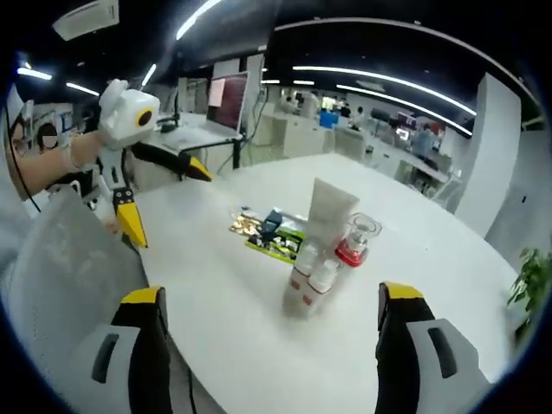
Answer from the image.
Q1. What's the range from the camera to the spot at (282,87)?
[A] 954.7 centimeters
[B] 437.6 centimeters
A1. B

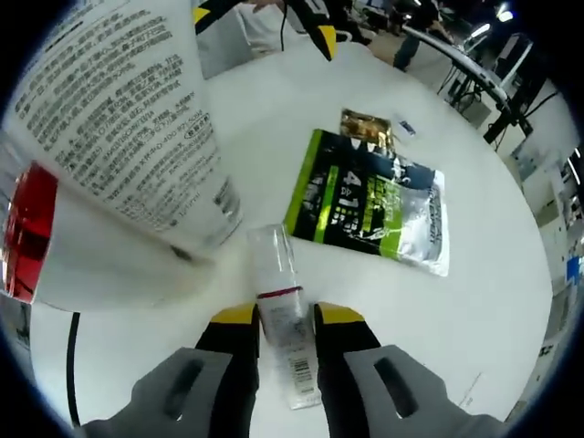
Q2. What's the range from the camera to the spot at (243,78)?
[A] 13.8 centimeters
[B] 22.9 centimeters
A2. B

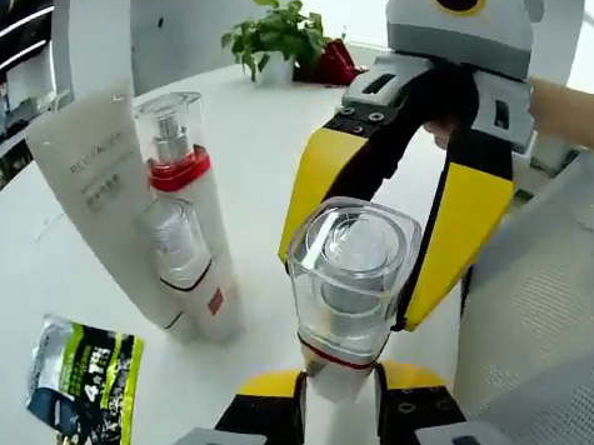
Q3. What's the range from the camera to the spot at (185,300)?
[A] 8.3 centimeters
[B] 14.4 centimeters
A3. B

